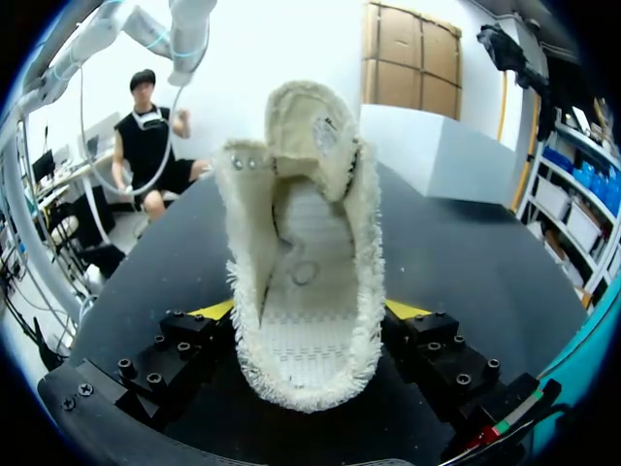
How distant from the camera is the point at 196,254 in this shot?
16.9 cm

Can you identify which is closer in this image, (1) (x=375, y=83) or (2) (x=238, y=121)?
(1) (x=375, y=83)

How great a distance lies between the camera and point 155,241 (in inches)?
7.09

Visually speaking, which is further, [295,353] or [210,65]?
[210,65]

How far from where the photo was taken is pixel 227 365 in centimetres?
9.3

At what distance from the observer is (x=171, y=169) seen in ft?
3.749

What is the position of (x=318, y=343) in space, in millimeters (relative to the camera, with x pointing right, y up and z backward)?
(5, -62, -100)

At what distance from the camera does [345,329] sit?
4.23 inches

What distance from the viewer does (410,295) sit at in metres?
0.143

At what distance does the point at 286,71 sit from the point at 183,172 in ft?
3.300

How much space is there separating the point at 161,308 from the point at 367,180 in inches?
6.51

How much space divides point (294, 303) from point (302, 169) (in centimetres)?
12.0

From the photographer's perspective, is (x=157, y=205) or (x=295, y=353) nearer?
(x=295, y=353)

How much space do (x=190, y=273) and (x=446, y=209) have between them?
0.353 metres

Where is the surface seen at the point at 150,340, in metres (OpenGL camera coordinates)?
(-0.108, -0.075, -0.093)

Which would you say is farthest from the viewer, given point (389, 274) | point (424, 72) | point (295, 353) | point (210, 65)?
point (210, 65)

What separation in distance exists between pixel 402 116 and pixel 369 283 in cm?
38.8

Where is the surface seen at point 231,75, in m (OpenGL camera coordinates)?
(-0.573, 1.126, -1.108)

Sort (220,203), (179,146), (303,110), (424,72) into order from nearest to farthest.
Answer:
(303,110) < (220,203) < (424,72) < (179,146)

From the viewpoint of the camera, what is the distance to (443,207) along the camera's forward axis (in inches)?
11.19

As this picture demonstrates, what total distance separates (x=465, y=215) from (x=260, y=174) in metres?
0.317

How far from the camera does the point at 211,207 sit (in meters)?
0.244

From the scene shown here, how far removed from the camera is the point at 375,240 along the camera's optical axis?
0.095 meters
